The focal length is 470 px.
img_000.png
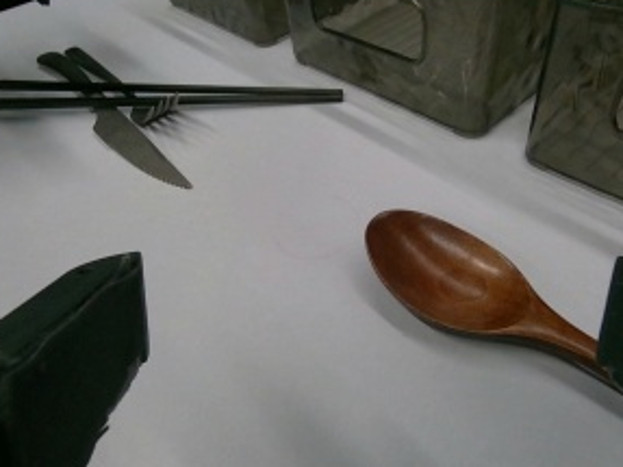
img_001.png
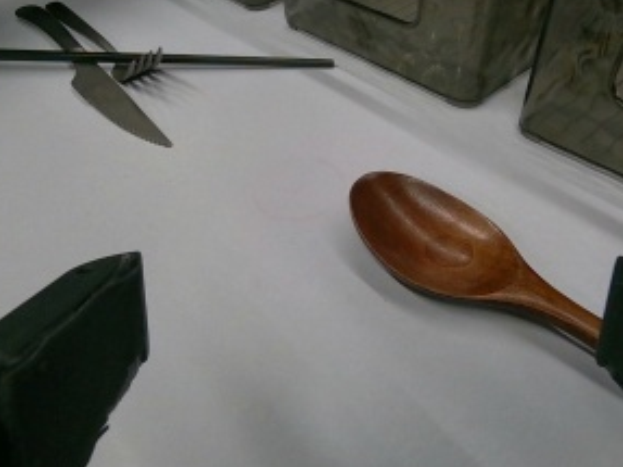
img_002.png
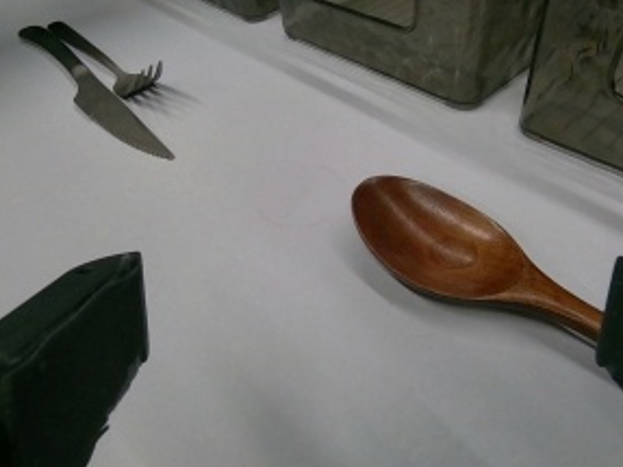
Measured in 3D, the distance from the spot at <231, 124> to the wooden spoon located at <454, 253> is 0.142 m.
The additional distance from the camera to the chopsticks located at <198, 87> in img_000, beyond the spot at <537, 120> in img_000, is 0.103 m.
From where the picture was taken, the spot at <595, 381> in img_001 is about 0.134 m away.
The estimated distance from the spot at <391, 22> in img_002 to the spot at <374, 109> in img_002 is 0.043 m.
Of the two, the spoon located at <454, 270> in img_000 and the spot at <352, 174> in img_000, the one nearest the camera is the spoon located at <454, 270> in img_000.
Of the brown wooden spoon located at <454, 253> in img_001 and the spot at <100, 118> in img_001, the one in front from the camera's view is the brown wooden spoon located at <454, 253> in img_001.
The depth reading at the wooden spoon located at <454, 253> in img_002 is 0.157 m.
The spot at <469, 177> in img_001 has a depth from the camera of 0.197 m.
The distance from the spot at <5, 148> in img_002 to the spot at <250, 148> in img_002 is 0.143 m.
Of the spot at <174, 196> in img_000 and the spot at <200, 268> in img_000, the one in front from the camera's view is the spot at <200, 268> in img_000.
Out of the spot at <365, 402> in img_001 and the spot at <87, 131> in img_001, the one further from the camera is the spot at <87, 131> in img_001.
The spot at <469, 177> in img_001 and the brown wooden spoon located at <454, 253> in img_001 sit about 0.053 m from each other.
